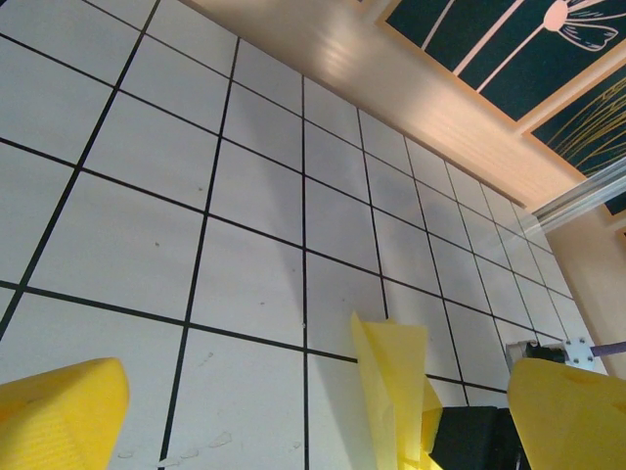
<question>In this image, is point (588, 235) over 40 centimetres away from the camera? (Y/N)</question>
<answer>Y</answer>
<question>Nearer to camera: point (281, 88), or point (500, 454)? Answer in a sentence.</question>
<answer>Pretty sure it's point (500, 454).</answer>
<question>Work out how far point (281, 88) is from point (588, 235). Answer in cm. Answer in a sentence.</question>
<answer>That's roughly 69.9 centimetres.</answer>
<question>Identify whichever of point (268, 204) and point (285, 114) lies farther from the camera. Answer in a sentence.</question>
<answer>It's point (285, 114).</answer>
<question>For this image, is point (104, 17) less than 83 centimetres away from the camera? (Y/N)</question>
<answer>Y</answer>
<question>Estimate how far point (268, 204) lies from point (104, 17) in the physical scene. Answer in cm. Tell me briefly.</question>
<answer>About 24.7 centimetres.</answer>
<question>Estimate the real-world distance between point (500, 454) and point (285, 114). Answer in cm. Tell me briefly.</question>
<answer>Approximately 40.0 centimetres.</answer>
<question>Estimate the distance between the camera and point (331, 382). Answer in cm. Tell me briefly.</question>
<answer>Maybe 31.5 centimetres.</answer>
